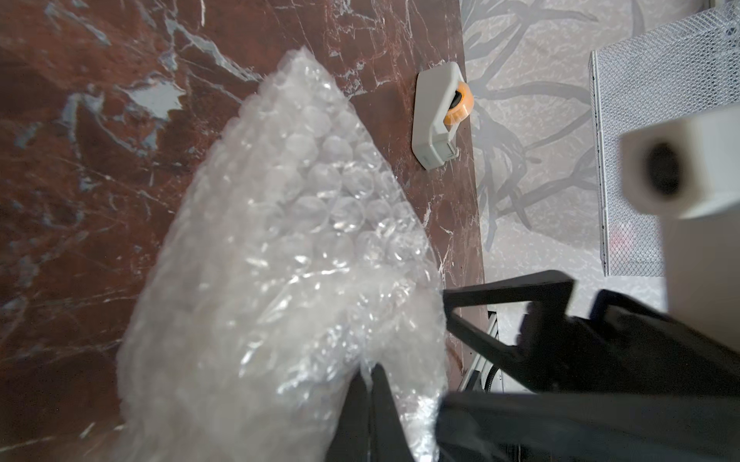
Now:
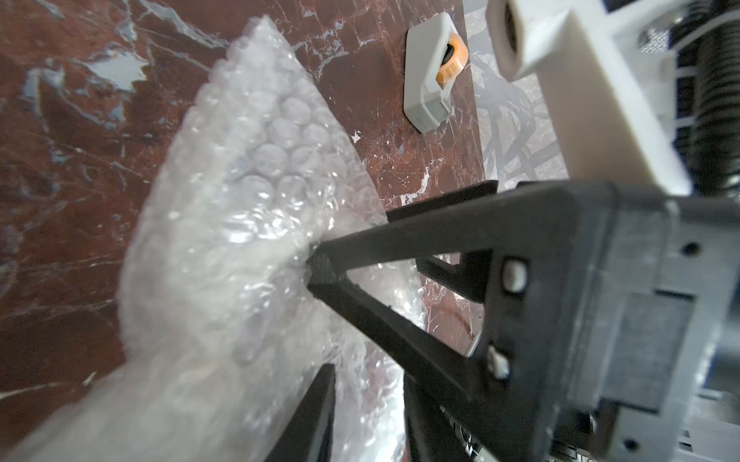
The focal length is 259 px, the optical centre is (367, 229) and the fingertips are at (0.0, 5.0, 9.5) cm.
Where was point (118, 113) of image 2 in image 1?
[151, 141]
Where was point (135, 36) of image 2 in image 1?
[176, 66]
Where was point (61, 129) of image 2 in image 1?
[92, 156]
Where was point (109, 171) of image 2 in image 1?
[135, 200]
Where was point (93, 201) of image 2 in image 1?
[115, 231]
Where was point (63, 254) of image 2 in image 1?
[77, 288]
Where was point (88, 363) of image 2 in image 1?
[88, 412]
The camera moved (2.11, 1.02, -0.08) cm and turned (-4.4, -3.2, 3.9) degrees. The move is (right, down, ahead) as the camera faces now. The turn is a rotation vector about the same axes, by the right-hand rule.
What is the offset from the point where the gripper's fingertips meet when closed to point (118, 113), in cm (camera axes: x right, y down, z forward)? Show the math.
Same point in image 1: (151, 141)
Lens distortion: small
Without the rotation = (151, 141) rotated by (4.4, 3.2, -3.9) degrees = (163, 137)
Parallax in x = 163 − 118 = 45 px
Pixels from centre = 163 − 367 = -204 px
Depth = (focal length × move right − pixels from centre × move ahead) ÷ parallax = (259 × 2.11 − (-204) × (-0.08)) ÷ 45 = (546.49 − 16.32) ÷ 45 = 530.17 ÷ 45 = 11.8 cm
Right of the camera ≈ -11.4 cm
Down from the camera ≈ -5.0 cm
From the fingertips = (right, down, depth) − fingertips = (-11.4, -5.0, 11.8) − (0.0, 5.0, 9.5) = (-11.4, -10.0, 2.3) cm
Would closing now pinch that exact spot? no
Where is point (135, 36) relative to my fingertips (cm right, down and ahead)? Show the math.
Same point in image 1: (176, 66)
Lens distortion: small
Without the rotation = (176, 66) rotated by (4.4, 3.2, -3.9) degrees = (177, 58)
Parallax in x = 177 − 135 = 42 px
Pixels from centre = 177 − 367 = -190 px
Depth = (focal length × move right − pixels from centre × move ahead) ÷ parallax = (259 × 2.11 − (-190) × (-0.08)) ÷ 42 = (546.49 − 15.2) ÷ 42 = 531.29 ÷ 42 = 12.6 cm
Right of the camera ≈ -11.3 cm
Down from the camera ≈ -8.8 cm
From the fingertips = (right, down, depth) − fingertips = (-11.3, -8.8, 12.6) − (0.0, 5.0, 9.5) = (-11.3, -13.8, 3.1) cm
Would closing now pinch that exact spot? no
